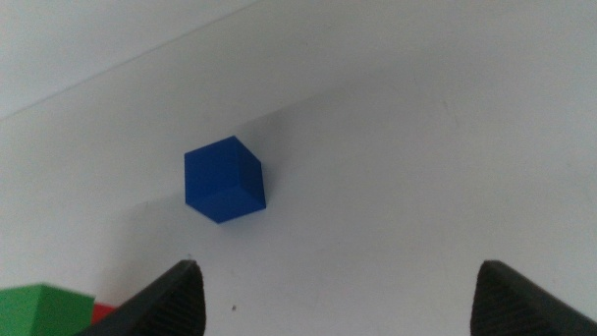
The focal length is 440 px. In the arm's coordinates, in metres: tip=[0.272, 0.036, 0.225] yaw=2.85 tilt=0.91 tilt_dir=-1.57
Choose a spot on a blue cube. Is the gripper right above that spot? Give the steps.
Blue cube: pixel (225, 180)
Spot straight below the gripper: below the image
Gap right in the image ≈ -0.148 m
Gap up in the image ≈ 0.145 m
Image right, in the arm's axes = (cos(yaw), sin(yaw)) = (cos(2.85), sin(2.85)) = (-0.958, 0.287)
Image up, in the arm's axes = (-sin(yaw), cos(yaw)) = (-0.287, -0.958)
Move = gap right × image right + gap up × image up = -0.148 × (-0.958, 0.287) + 0.145 × (-0.287, -0.958) = (0.100, -0.181) m
Goal = tip + move = (0.272, 0.036) + (0.100, -0.181) = (0.372, -0.145) m
Distance to move = √(0.100² + (-0.181)²) = 0.207 m
Lined up (within 0.02 m)? 0.207 ≥ 0.02, so no
